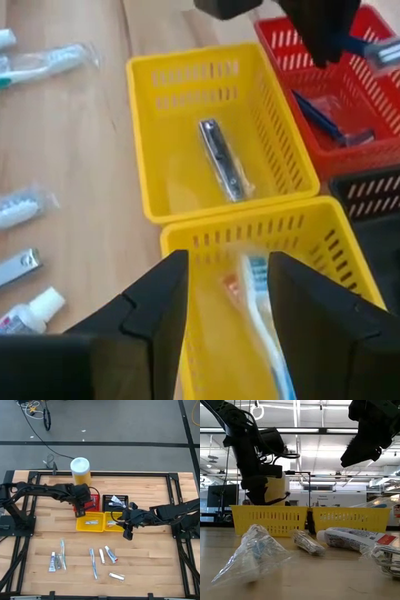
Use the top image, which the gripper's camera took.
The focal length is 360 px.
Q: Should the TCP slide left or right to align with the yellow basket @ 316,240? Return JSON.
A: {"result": "right"}
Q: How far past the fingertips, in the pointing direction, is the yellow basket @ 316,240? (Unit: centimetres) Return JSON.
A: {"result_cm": 12.7}
